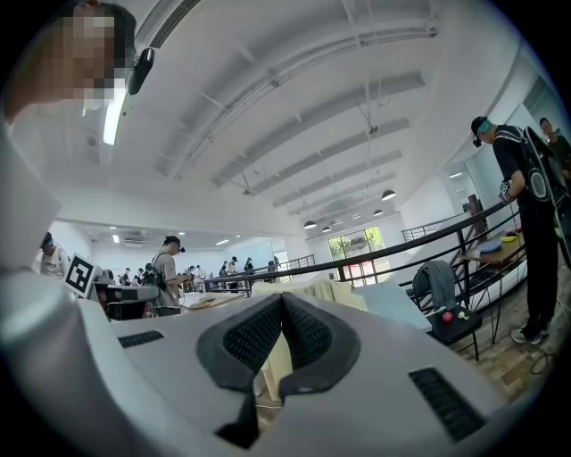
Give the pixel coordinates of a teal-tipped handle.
Not in the image.

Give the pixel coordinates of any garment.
(317, 290)

